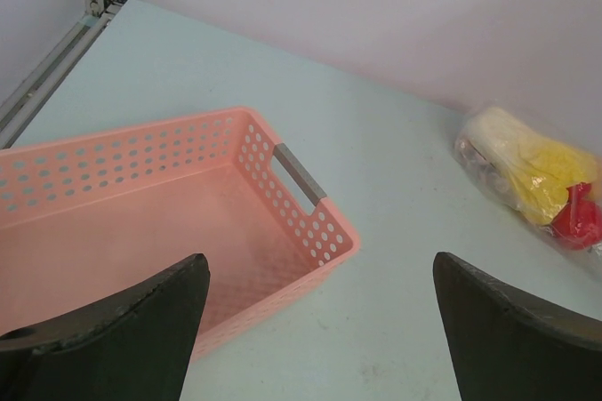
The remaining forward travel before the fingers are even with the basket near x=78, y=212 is 153 millimetres.
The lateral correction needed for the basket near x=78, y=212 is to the left.
